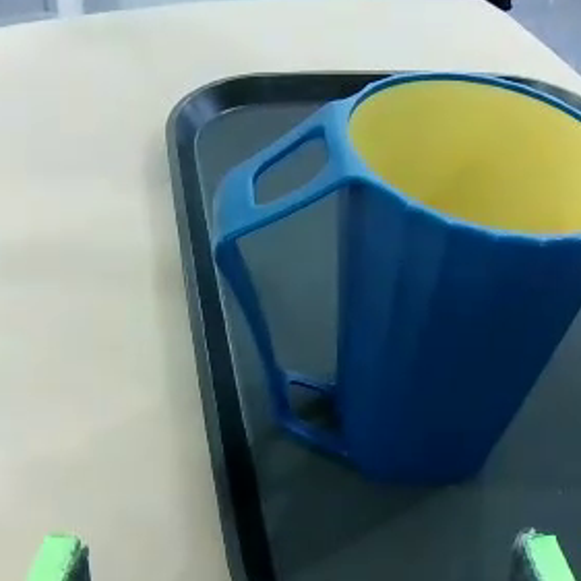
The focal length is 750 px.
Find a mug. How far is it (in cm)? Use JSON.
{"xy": [441, 278], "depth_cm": 16.9}
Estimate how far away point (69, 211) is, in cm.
33.9
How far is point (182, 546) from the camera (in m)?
0.232
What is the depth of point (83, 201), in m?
0.344
